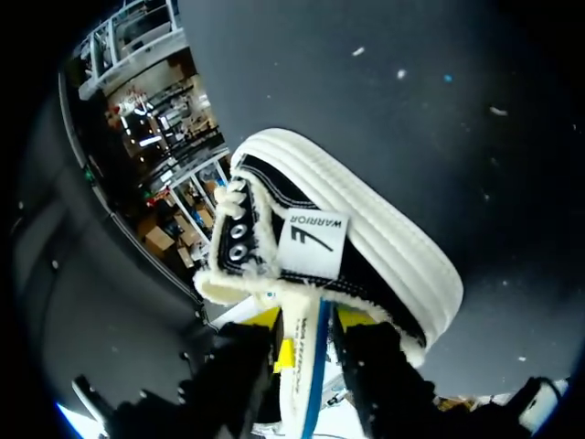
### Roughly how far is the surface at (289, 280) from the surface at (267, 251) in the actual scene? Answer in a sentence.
The surface at (289, 280) and the surface at (267, 251) sit about 22 millimetres from each other.

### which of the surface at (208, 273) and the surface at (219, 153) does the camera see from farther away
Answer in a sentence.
Of the two, the surface at (208, 273) and the surface at (219, 153), the farther is the surface at (219, 153).

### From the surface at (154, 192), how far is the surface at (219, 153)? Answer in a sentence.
Measured in 3D, the distance from the surface at (154, 192) to the surface at (219, 153) is 1131 millimetres.

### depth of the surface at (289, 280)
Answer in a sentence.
The camera is separated from the surface at (289, 280) by 97 millimetres.

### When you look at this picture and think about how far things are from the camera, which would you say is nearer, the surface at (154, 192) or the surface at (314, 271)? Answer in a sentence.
Between the surface at (154, 192) and the surface at (314, 271), the one more in the foreground is the surface at (314, 271).

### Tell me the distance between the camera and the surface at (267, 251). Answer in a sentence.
From the viewpoint of this photo, the surface at (267, 251) is 107 millimetres away.

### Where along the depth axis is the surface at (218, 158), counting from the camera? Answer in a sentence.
The distance from the camera to the surface at (218, 158) is 2224 millimetres.

